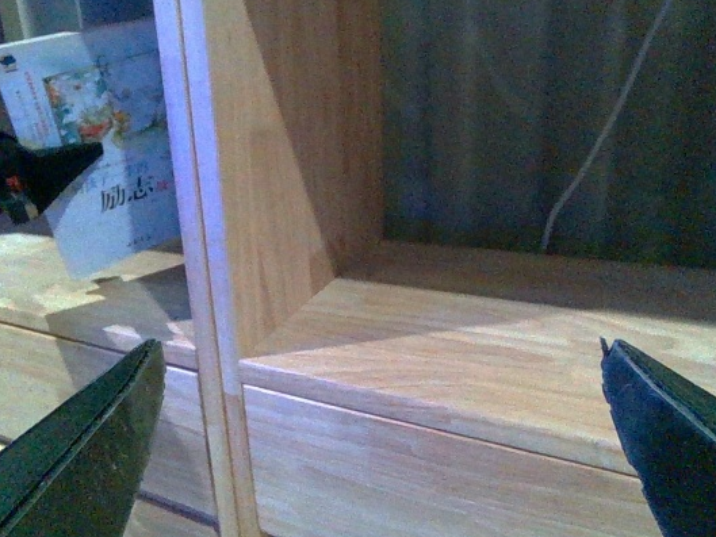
Operator: In the direction the fingers point, how far is the paperback at (106, 180) ahead of the jaws? Measure in cm.
Robot: 36.4
Operator: Tell me the sideways distance I'd have to cover to line up with the paperback at (106, 180). Measure in cm. Positive means right.
Robot: -21.4
